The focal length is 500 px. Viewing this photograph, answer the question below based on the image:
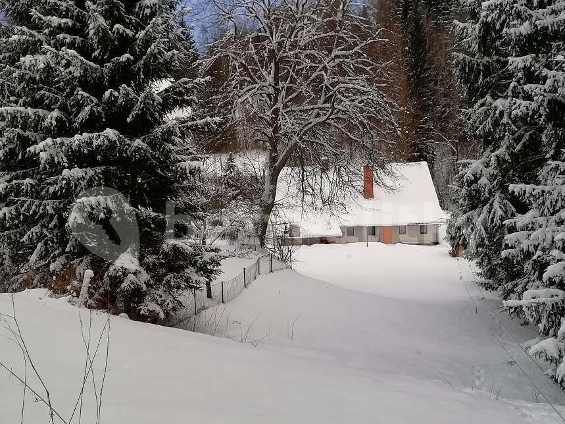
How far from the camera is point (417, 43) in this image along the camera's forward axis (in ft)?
127

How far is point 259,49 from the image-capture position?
65.0ft

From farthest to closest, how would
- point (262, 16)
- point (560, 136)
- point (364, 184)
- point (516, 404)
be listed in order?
point (364, 184) → point (262, 16) → point (560, 136) → point (516, 404)

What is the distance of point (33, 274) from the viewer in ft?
29.7

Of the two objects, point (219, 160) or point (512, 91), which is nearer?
point (512, 91)

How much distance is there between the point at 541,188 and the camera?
832 cm

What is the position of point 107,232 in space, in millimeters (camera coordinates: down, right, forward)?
(361, -3123, 8931)

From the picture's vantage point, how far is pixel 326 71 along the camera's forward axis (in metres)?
19.1

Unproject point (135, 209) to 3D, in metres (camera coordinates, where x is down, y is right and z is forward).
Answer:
(-0.04, -2.58, 8.78)

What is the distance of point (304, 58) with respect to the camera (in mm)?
19715

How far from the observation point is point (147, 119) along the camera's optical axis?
9371 millimetres

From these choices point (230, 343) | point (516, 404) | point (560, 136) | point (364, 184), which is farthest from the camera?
point (364, 184)

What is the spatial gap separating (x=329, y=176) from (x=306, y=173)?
1.20m

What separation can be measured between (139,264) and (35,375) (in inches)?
189

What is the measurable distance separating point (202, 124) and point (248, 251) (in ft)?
30.0

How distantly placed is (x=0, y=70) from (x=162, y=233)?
4.59 m

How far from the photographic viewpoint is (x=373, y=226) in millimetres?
36568

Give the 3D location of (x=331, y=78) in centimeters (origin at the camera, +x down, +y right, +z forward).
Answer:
(-484, 178, 1840)

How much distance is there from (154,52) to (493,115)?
7.03 metres

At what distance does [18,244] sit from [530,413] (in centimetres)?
855

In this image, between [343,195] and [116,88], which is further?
[343,195]

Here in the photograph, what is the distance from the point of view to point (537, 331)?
39.5 feet
